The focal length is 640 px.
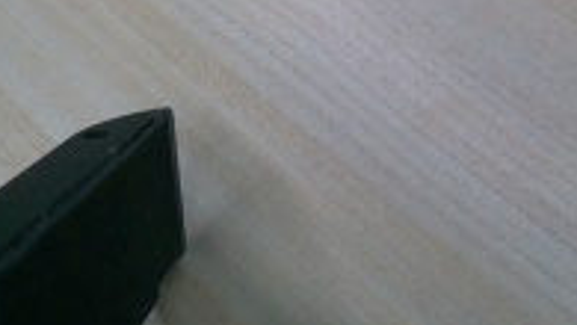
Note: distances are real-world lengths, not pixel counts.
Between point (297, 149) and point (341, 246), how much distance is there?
0.70 inches

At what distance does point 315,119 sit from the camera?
108 mm

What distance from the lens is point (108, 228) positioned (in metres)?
0.070

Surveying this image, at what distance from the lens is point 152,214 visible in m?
0.078

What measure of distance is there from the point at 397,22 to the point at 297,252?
4.3 centimetres

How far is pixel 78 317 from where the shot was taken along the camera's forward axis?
6.5 cm

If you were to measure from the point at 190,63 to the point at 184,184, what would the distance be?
2.2 cm

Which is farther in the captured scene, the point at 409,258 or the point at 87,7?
the point at 87,7

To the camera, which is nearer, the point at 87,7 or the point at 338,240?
the point at 338,240

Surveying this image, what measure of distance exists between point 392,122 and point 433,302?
1.16 inches

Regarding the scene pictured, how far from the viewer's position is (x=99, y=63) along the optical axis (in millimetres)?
119

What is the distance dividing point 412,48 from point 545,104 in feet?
0.082

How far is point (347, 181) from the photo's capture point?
10.3 cm

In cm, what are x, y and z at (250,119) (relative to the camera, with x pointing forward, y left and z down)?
(11.0, 0.6, -0.7)

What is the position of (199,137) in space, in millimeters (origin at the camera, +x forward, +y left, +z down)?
(110, 14, -4)

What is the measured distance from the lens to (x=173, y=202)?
0.289ft

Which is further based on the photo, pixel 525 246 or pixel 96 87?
pixel 96 87

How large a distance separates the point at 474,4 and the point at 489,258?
1.80 inches

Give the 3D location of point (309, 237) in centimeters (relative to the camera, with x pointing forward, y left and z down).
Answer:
(10.1, -0.4, 1.1)

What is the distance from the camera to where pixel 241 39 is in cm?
11.6

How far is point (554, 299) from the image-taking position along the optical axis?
0.091 meters
